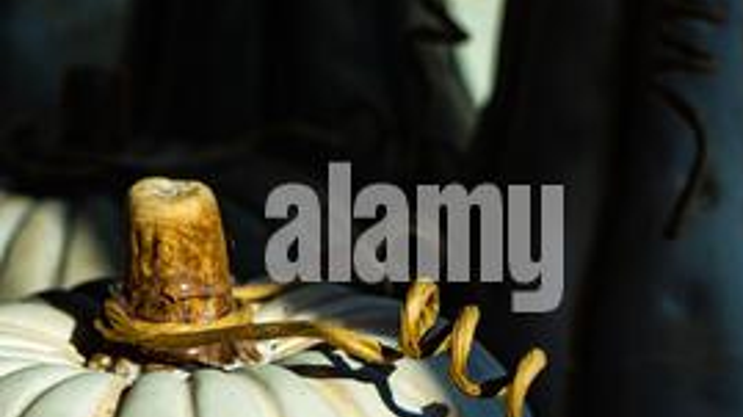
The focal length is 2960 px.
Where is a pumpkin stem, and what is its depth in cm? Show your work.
Location: (178, 255)
Opposite edges: (161, 178), (194, 352)
Size in pixels = sqrt((194 - 161)^2 + (352 - 178)^2) = 177 px
Physical size: about 4.0 cm
Distance = focal length * physical size / size in pixels = 2960 * 4.0 / 177 = 66.9 cm
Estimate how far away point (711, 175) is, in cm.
77.9
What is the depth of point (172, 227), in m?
0.68
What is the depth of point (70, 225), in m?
0.82
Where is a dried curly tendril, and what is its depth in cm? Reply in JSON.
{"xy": [407, 346], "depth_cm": 65.9}
